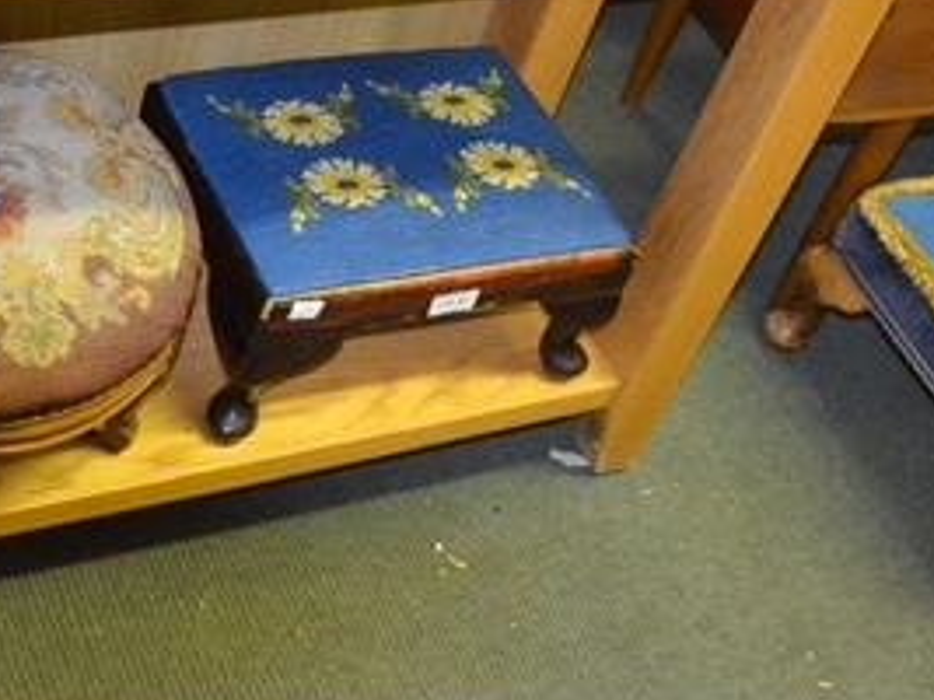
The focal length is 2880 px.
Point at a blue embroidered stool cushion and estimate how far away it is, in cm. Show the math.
Pixel: (383, 208)
Endpoints: (194, 194), (624, 225)
Size in pixels = √((624 − 194)² + (225 − 194)²) = 431 px
True size ≈ 28.5 cm
Depth = focal length × true size / size in pixels = 2880 × 28.5 / 431 = 190.4 cm
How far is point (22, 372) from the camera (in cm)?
166.4
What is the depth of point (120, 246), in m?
1.726
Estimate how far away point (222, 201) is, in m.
1.856
